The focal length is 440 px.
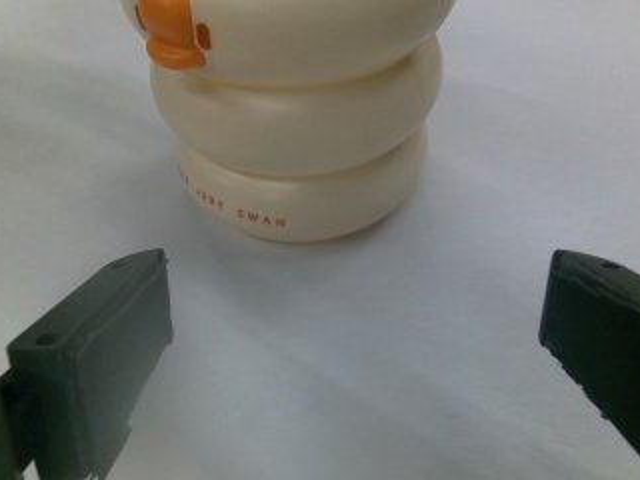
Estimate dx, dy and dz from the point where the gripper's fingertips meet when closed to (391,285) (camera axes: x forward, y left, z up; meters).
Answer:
(0.042, -0.018, -0.010)

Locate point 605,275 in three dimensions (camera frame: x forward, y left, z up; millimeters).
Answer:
(78, -51, -6)

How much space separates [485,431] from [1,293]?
0.169 metres

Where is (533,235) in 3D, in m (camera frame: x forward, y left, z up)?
(0.168, -0.082, 0.002)

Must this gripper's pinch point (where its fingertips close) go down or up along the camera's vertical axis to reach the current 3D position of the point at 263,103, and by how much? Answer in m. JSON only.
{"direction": "up", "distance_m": 0.044}

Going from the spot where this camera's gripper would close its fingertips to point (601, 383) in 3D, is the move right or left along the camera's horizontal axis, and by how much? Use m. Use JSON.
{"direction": "right", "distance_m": 0.043}

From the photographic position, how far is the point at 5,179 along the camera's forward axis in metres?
0.197

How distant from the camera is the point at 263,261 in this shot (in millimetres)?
163

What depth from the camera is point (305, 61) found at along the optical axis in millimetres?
106

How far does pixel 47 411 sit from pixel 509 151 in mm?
201

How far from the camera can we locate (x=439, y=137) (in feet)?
0.691

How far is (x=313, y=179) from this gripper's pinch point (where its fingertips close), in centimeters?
3.9

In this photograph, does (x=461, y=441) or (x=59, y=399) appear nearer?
(x=59, y=399)

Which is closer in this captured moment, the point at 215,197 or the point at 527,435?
the point at 527,435

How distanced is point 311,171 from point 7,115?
199 millimetres

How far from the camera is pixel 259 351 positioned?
0.455 ft

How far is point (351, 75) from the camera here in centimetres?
11.5

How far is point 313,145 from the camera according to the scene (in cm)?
12.6

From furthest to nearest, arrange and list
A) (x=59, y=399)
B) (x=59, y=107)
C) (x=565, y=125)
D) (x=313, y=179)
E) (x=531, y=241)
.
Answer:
(x=59, y=107) > (x=565, y=125) > (x=531, y=241) > (x=313, y=179) > (x=59, y=399)

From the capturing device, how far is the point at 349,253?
0.540 ft

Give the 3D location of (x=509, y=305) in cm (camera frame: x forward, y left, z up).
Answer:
(14.8, -6.4, -2.2)

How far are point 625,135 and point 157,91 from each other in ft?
0.691

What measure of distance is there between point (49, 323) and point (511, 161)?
0.625 ft

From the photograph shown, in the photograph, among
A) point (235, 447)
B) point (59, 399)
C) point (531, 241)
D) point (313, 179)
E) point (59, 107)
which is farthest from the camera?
point (59, 107)

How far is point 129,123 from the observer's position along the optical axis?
0.223m

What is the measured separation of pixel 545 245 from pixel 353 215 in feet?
0.249

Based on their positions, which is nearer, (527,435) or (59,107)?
(527,435)
